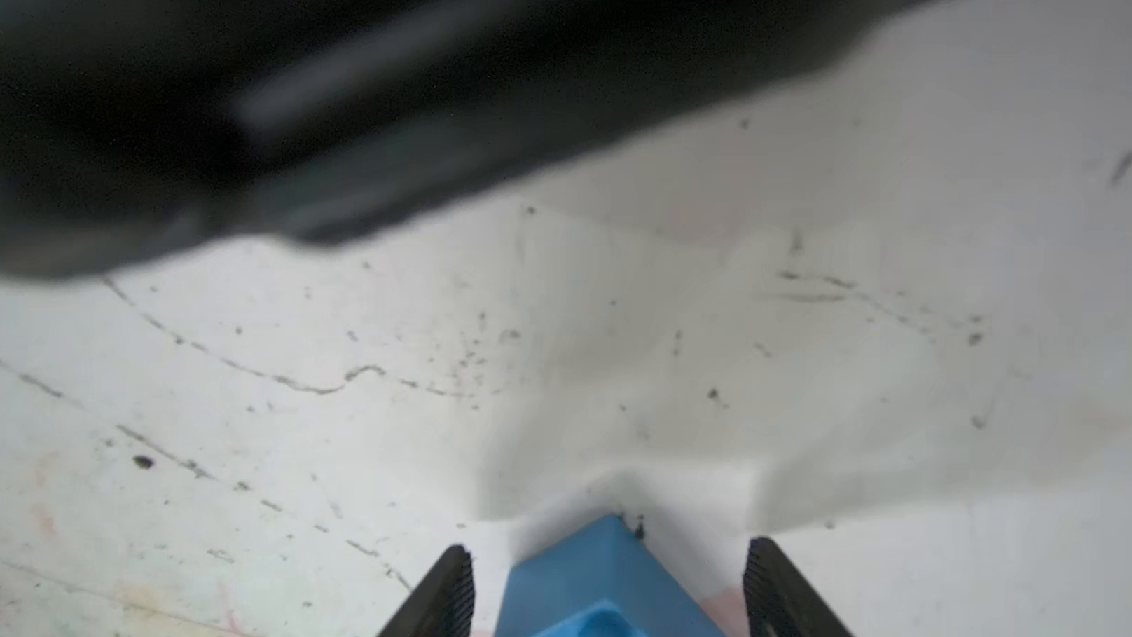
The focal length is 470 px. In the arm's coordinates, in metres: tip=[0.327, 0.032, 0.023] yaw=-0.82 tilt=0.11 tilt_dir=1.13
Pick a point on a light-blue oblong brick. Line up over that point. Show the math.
Light-blue oblong brick: at (593, 614)
Spot straight below the gripper: (607, 568)
Offset right in the image ≈ -0.002 m
Offset up in the image ≈ -0.002 m
Image right, in the arm's axes = (cos(yaw), sin(yaw)) = (cos(-0.82), sin(-0.82)) = (0.682, -0.731)
Image up, in the arm's axes = (-sin(yaw), cos(yaw)) = (0.731, 0.682)
Move = offset right × image right + offset up × image up = -0.002 × (0.682, -0.731) + (-0.002) × (0.731, 0.682) = (-0.003, 0.000) m
Goal = tip + move = (0.327, 0.032) + (-0.003, 0.000) = (0.324, 0.032) m
Distance to move = √((-0.003)² + 0.000²) = 0.003 m
Lined up before the move (within 0.02 m)? 0.003 < 0.02, so yes
